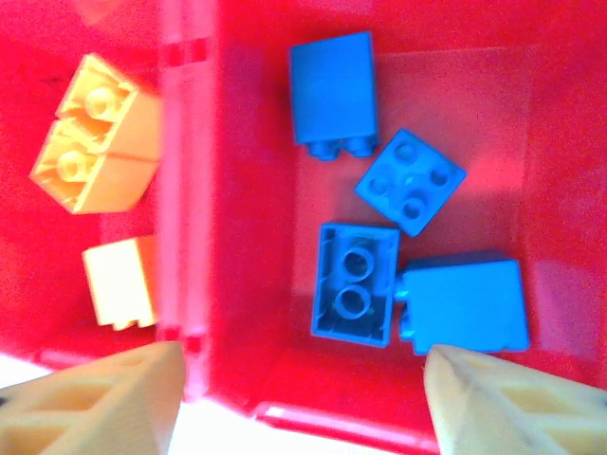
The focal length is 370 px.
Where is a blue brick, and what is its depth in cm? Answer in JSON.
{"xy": [410, 180], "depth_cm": 14.7}
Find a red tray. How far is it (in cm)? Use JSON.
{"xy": [500, 84], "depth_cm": 15.0}
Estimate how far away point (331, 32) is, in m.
0.147
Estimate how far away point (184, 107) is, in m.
0.111
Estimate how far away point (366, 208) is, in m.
0.170
